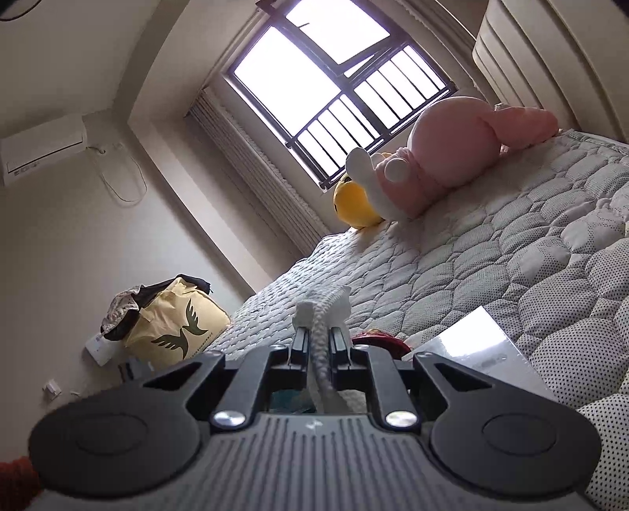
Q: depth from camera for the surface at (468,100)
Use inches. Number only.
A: 19.5
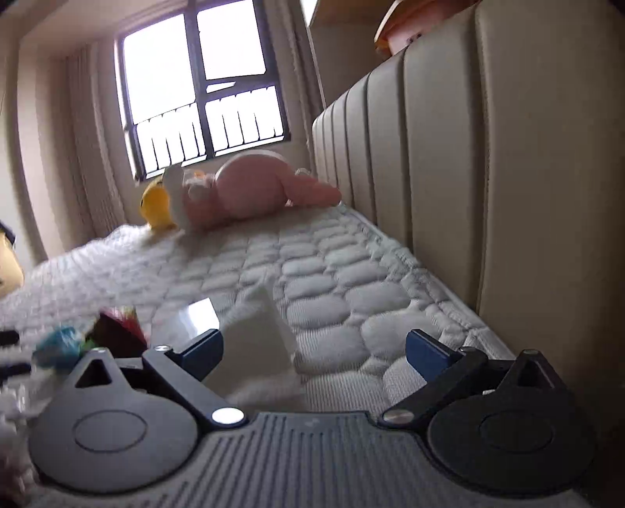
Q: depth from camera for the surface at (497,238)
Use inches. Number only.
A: 9.2
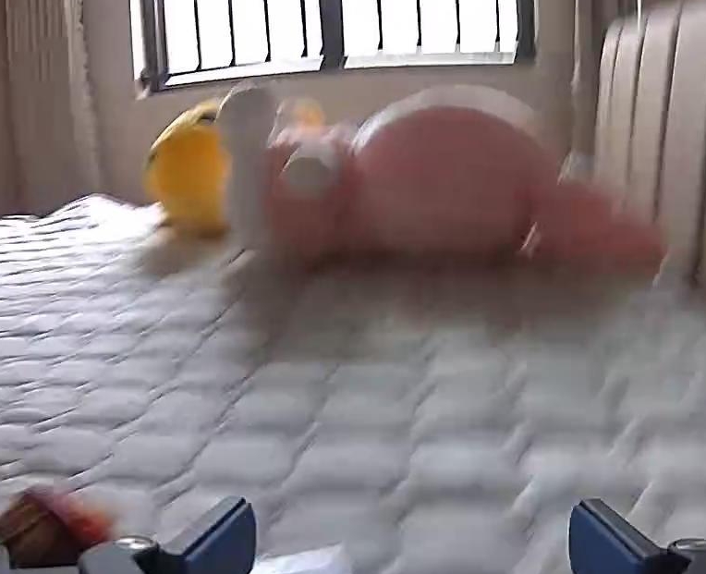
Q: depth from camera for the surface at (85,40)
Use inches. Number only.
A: 87.3
